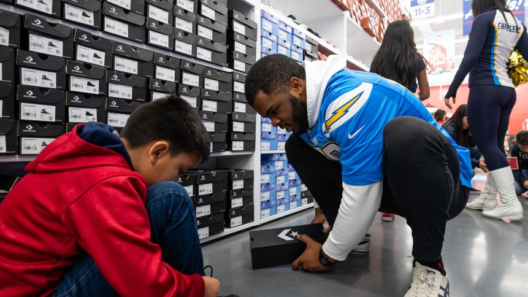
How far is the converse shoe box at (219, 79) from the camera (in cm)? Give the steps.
Opposite edges: (203, 79), (232, 79)
True size ≈ 14.6 cm
Size in pixels = 232 − 203 = 29 px
Focal length ≈ 340 px
Depth = focal length × true size / size in pixels = 340 × 14.6 / 29 = 171.2 cm
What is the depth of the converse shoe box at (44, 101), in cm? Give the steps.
Opposite edges: (17, 98), (65, 98)
True size ≈ 14.5 cm
Size in pixels = 65 − 17 = 48 px
Depth = focal length × true size / size in pixels = 340 × 14.5 / 48 = 102.7 cm
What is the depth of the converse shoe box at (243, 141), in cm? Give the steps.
Opposite edges: (229, 141), (255, 141)
True size ≈ 14.4 cm
Size in pixels = 255 − 229 = 26 px
Depth = focal length × true size / size in pixels = 340 × 14.4 / 26 = 188.3 cm
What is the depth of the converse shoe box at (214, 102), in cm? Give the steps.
Opposite edges: (201, 100), (232, 100)
True size ≈ 15.4 cm
Size in pixels = 232 − 201 = 31 px
Depth = focal length × true size / size in pixels = 340 × 15.4 / 31 = 168.9 cm
